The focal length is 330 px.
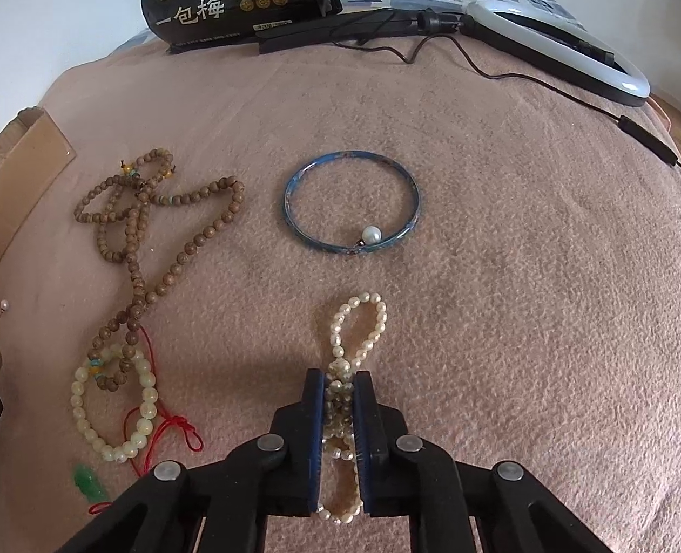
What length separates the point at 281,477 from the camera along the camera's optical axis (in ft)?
0.223

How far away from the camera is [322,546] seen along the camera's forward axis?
0.094 meters

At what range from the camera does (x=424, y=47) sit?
0.256 metres

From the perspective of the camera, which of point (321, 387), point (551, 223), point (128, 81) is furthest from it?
point (128, 81)

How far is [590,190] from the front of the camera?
16.1 centimetres

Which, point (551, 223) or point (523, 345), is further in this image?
point (551, 223)

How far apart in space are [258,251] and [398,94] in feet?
0.515

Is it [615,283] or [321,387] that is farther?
[615,283]

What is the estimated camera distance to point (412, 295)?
139 mm

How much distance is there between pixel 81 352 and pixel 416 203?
19.8 cm

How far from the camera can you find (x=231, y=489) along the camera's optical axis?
5.9cm

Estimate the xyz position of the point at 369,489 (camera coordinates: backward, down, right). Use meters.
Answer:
(-0.066, 0.049, 0.007)

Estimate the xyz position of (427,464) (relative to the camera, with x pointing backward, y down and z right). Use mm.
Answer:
(-68, 45, 21)

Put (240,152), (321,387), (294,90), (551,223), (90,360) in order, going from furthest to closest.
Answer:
(294,90)
(240,152)
(551,223)
(90,360)
(321,387)

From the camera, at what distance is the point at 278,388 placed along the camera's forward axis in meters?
0.125

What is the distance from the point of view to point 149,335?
0.141 metres

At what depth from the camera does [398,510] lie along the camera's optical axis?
0.064 m

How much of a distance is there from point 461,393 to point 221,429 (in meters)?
0.097

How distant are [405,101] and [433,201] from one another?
0.098 metres

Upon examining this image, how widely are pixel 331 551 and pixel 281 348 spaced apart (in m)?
0.086

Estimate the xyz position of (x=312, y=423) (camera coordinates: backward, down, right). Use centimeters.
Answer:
(-8.7, 4.1, -0.8)

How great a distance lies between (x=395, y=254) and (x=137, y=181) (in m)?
0.175

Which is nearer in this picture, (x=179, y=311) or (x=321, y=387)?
(x=321, y=387)
